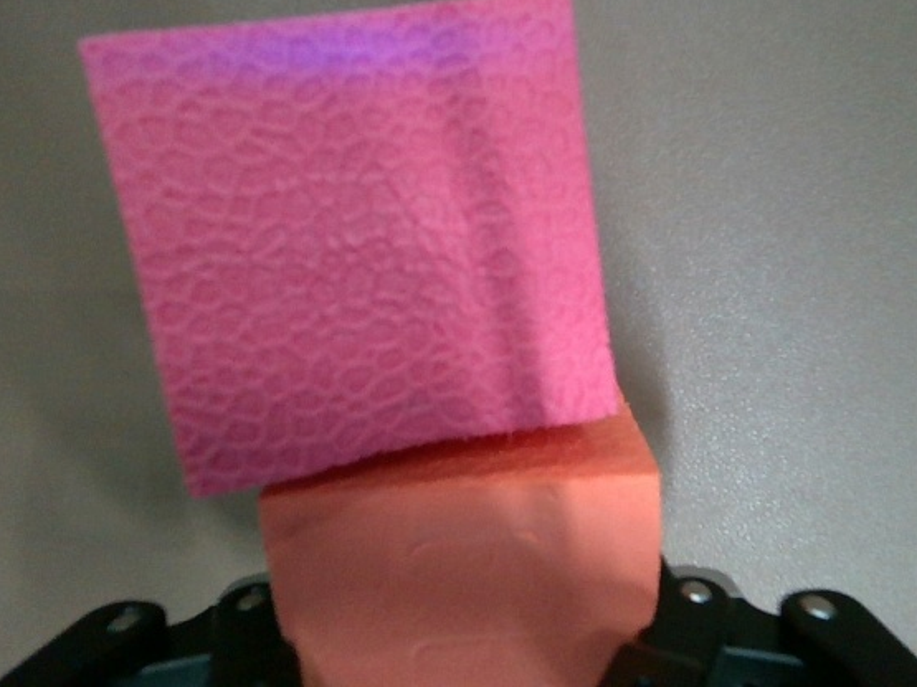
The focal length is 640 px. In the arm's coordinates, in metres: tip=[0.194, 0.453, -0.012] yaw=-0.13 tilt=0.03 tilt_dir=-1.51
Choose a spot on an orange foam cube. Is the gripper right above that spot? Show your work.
Orange foam cube: pixel (461, 557)
Going straight down, the gripper lands at: (487, 525)
Gap right in the image ~ 0.000 m
Gap up in the image ~ 0.029 m, ignoring height (the point only appears below the landing spot because of the viewpoint)
Image right, in the arm's axes = (cos(yaw), sin(yaw)) = (cos(-0.13), sin(-0.13)) = (0.992, -0.130)
Image up, in the arm's axes = (-sin(yaw), cos(yaw)) = (0.130, 0.992)
Move = gap right * image right + gap up * image up = 0.000 * (0.992, -0.130) + 0.029 * (0.130, 0.992) = (0.004, 0.029) m
Goal = tip + move = (0.194, 0.453) + (0.004, 0.029) = (0.198, 0.482) m
Length of the move = sqrt(0.004**2 + 0.029**2) = 0.029 m
Lined up (within 0.02 m)? 0.029 >= 0.02, so no
